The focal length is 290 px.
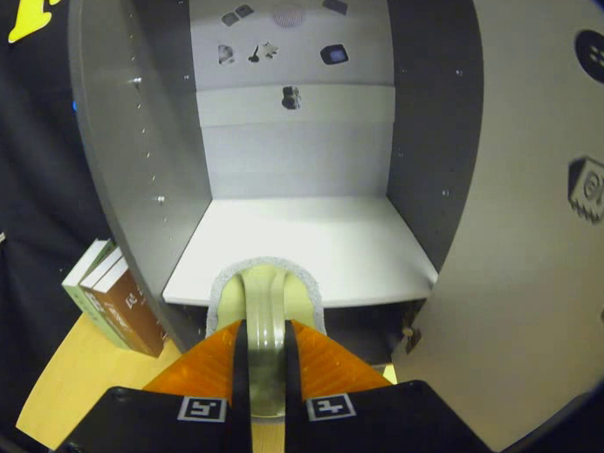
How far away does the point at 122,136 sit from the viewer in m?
0.227

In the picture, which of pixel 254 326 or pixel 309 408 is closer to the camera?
pixel 309 408

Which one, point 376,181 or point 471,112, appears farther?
point 376,181

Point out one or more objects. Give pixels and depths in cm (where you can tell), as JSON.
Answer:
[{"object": "light wooden table", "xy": [77, 394]}, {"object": "round dark knob", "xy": [598, 57]}, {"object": "grey cabinet", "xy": [138, 140], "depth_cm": 25.8}, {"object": "white shelf", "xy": [312, 241], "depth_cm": 41.2}]

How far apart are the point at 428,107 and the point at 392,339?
428 mm

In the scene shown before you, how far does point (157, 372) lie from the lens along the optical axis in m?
0.484

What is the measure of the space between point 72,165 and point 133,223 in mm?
593

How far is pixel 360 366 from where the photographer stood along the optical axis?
101mm

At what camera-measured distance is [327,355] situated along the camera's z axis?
111mm

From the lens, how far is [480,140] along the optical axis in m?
0.231

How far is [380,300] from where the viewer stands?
324 millimetres

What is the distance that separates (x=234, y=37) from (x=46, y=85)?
1.844ft

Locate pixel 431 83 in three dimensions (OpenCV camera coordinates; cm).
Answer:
(17.9, -21.0, 30.7)

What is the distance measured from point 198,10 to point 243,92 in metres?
0.203

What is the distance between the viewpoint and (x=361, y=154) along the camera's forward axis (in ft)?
1.672

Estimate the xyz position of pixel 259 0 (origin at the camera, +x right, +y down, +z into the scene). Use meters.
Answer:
(-0.056, -0.434, 0.331)

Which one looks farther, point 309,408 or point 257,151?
point 257,151

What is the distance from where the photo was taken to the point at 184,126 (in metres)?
0.382
